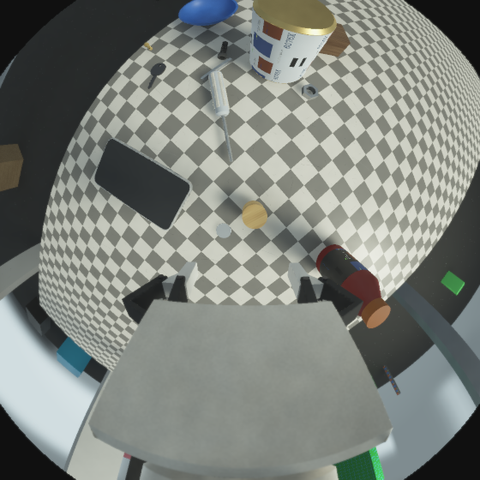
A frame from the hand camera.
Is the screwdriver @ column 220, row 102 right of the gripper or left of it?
Left for the screwdriver @ column 220, row 102.
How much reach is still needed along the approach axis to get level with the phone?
The phone is 8.4 cm ahead.
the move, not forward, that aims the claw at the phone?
Approximately 13.2 cm left and 7.3 cm up.
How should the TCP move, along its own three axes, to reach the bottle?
The move is 11.7 cm right, 2.1 cm down and 0.3 cm forward.
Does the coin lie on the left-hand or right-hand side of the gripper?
Left.
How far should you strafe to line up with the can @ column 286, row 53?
4.0 cm right, more or less.
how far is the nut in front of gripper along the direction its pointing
9.0 cm ahead.
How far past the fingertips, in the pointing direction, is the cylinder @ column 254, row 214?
About 6.2 cm.
